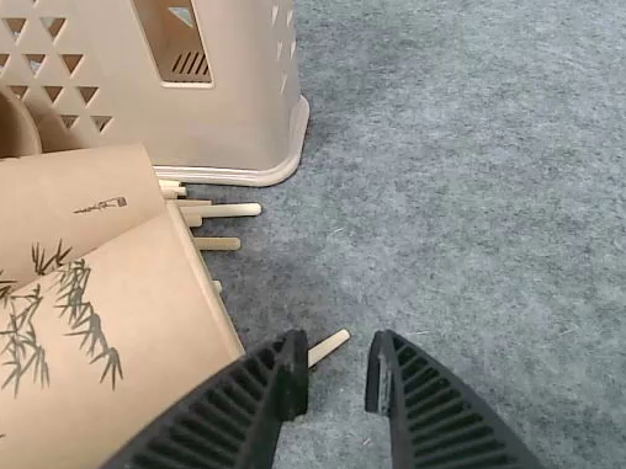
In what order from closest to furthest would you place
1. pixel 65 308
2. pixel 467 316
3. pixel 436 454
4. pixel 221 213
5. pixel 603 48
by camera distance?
pixel 436 454 < pixel 65 308 < pixel 467 316 < pixel 221 213 < pixel 603 48

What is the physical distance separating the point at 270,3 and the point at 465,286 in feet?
0.447

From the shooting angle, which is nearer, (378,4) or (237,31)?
(237,31)

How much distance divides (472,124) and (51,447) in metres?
0.237

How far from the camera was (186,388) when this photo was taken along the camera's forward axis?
0.478 ft

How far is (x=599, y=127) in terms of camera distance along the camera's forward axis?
28.0 cm

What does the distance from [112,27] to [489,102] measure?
191mm

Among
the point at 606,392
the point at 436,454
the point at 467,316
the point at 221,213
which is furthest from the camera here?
the point at 221,213

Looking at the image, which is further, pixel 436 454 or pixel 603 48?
pixel 603 48

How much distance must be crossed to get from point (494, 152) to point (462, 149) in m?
0.016

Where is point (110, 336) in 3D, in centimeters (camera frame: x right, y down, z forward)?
(-5.1, 2.6, 14.6)

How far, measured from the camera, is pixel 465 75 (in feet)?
1.041

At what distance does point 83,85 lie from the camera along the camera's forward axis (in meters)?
0.241

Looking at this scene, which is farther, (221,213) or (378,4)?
(378,4)

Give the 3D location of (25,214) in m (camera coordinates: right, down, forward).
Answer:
(-0.089, -0.006, 0.180)

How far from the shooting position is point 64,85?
0.242 metres

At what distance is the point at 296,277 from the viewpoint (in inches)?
9.37

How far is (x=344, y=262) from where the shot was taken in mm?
240

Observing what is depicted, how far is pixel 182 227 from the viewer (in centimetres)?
16.4

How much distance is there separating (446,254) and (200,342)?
128 millimetres

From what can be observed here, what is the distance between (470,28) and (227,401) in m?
0.314

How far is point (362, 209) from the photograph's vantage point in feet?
0.848

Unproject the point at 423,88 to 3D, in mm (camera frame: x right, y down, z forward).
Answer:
(63, -83, 313)
